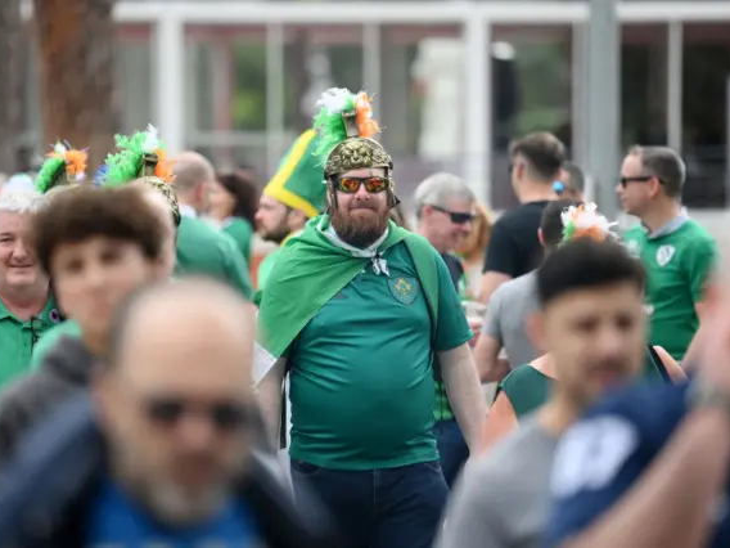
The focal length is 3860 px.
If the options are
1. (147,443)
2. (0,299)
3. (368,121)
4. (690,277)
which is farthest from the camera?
(690,277)

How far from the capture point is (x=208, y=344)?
5.66 metres

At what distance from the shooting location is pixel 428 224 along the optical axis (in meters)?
19.1

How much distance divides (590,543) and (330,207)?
8.97 metres

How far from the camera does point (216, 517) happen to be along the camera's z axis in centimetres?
596

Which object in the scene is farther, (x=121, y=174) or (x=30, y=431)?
(x=121, y=174)

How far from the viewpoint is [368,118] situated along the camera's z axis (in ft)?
51.5

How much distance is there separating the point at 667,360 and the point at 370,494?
2042 millimetres

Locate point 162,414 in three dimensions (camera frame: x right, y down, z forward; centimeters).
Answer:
(-30, 21, 562)

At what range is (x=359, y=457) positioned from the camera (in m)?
13.9

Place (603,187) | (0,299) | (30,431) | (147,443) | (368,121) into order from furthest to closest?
(603,187) > (368,121) > (0,299) > (30,431) > (147,443)

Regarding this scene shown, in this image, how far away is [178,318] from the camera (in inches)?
225

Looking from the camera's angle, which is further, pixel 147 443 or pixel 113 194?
pixel 113 194

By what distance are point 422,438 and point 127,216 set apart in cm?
664

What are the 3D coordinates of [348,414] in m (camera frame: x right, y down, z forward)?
(-0.06, 0.50, 13.84)

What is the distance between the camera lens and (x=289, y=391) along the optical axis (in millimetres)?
14437

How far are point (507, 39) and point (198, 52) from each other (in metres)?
5.45

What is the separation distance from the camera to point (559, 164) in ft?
69.3

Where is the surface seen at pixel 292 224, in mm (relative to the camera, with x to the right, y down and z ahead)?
(-374, -255, 19859)

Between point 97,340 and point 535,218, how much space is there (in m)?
12.0

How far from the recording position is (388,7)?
6581 centimetres

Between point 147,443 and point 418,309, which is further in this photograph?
point 418,309

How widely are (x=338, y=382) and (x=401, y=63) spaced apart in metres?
52.6
